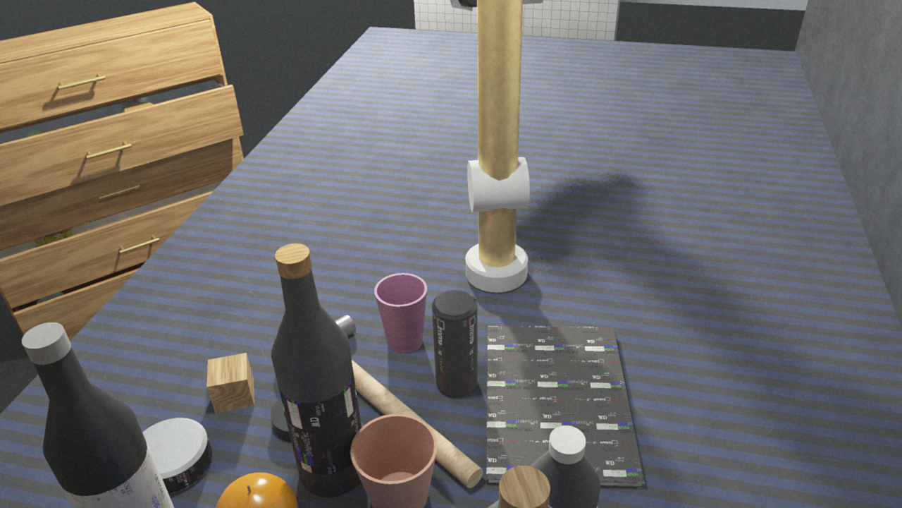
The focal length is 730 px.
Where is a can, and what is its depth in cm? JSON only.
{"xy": [179, 451], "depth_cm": 80.0}
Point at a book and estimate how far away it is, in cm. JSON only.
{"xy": [556, 394], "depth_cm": 88.7}
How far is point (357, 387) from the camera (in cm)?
89.7
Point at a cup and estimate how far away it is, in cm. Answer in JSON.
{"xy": [402, 317], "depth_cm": 91.8}
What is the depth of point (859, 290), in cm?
104.8
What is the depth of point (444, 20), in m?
2.020
